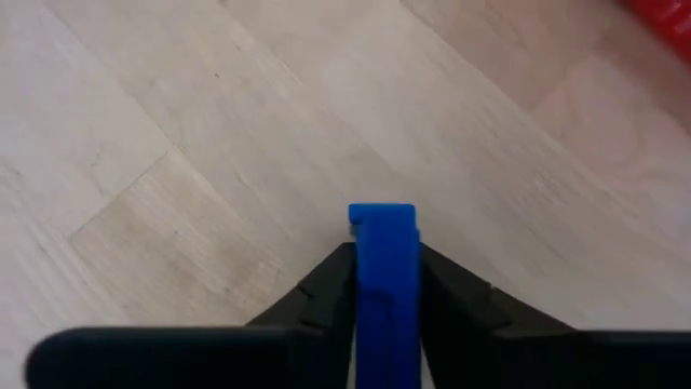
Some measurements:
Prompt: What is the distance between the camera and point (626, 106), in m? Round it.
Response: 0.12 meters

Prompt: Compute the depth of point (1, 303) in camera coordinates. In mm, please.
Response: 113 millimeters

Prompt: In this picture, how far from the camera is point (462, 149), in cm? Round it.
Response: 12 centimeters

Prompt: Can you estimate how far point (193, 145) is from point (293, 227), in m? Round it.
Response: 0.05 meters

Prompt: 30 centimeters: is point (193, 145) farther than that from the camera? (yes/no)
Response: no

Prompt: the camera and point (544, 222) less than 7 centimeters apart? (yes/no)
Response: no

